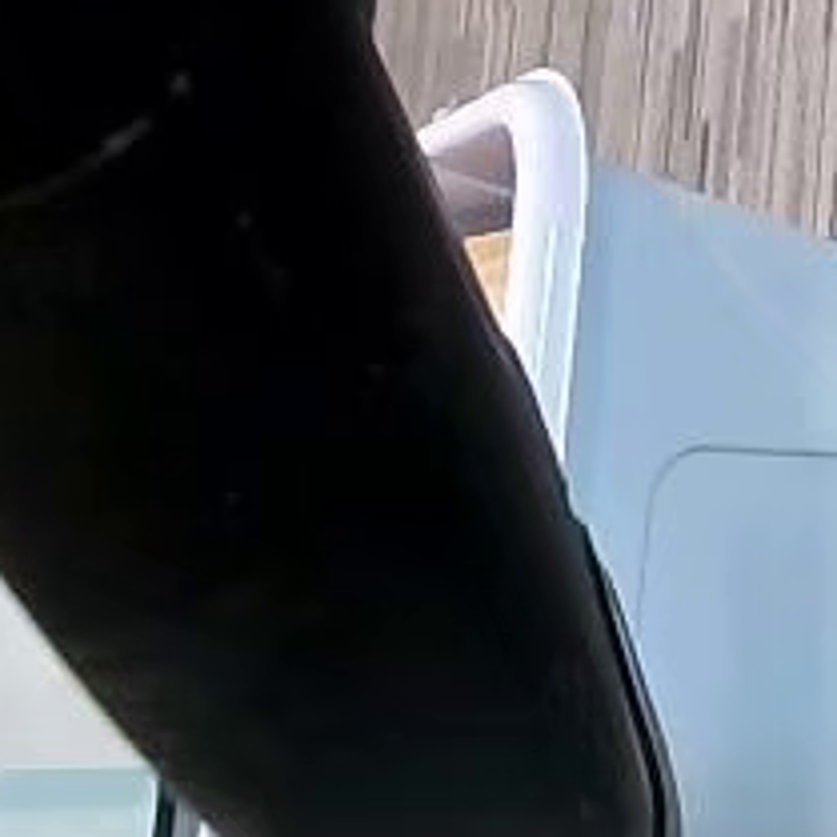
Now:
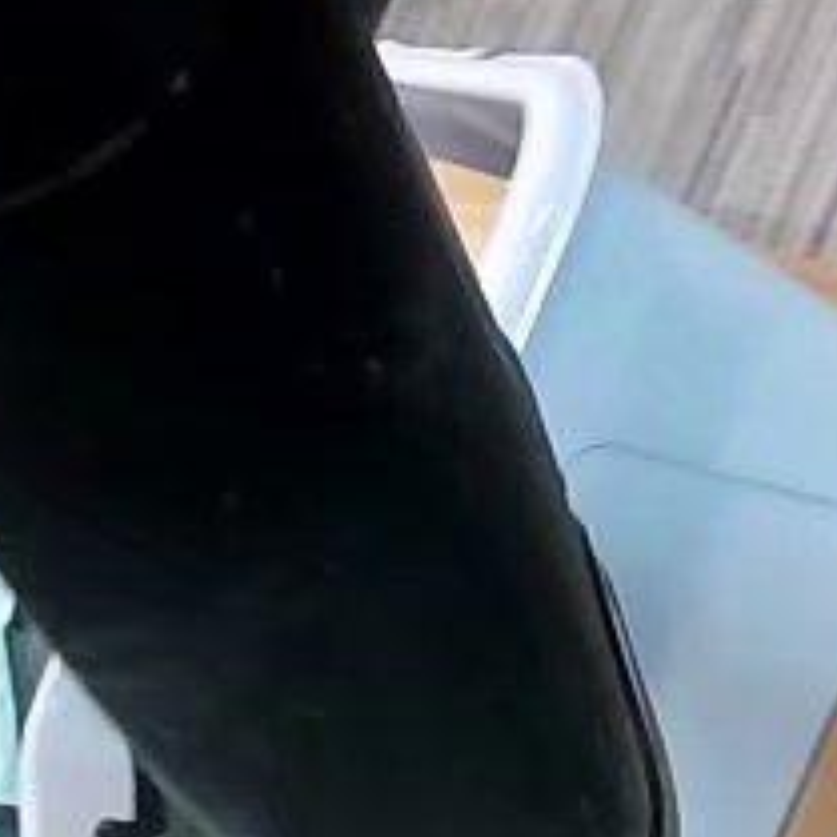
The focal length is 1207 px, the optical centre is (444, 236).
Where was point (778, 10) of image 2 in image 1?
[724, 56]
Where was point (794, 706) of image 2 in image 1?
out of view
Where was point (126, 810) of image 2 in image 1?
out of view
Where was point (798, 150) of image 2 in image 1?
[788, 174]
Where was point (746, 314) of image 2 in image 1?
[787, 280]
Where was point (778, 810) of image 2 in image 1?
out of view
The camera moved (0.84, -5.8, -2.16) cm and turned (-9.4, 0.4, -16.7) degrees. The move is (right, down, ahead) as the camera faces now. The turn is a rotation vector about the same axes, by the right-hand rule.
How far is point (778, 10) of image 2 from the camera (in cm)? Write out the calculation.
In image 1: (724, 56)
Lens distortion: small
Corrected for the turn = (724, 56) rotated by (9.4, -0.4, 16.7) degrees = (795, -59)
Parallax in y = -59 - 10 = -69 px
Pixels from centre = -59 - 236 = -295 px
Depth = (focal length * move down - pixels from centre * move ahead) / parallax = (1207 * (-5.8) - (-295) * (-2.16)) / (-69) = (-7000.6 - 637.2) / (-69) = -7637.8 / (-69) = 110.7 cm
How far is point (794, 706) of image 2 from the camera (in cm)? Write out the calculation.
In image 1: out of view, so can't triangulate
Estimated depth ~ 58.3 cm
